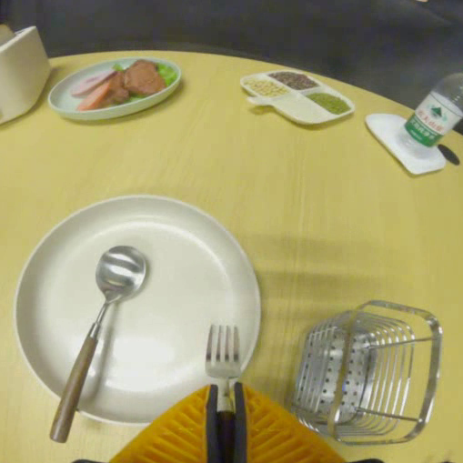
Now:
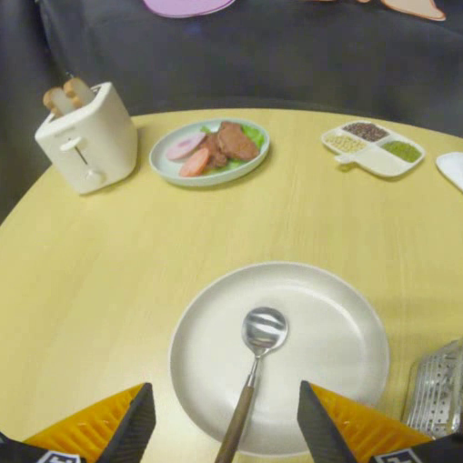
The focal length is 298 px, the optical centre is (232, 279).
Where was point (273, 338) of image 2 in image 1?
[126, 282]
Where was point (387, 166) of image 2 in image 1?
[307, 113]
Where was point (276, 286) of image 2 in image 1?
[143, 222]
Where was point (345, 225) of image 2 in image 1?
[239, 165]
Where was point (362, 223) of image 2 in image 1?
[260, 165]
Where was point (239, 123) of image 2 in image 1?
[155, 62]
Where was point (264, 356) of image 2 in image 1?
[116, 302]
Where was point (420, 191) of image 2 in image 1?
[340, 143]
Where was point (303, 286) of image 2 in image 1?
[174, 226]
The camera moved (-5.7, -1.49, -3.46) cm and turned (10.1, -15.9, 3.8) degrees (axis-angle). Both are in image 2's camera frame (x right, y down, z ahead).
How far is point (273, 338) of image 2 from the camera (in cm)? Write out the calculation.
Same point in image 1: (126, 282)
Lens distortion: too large to triangulate
Depth by eye ≈ 29.0 cm
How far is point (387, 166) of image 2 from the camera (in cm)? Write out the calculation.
Same point in image 1: (307, 113)
Lens distortion: too large to triangulate
Depth by eye ≈ 41.4 cm
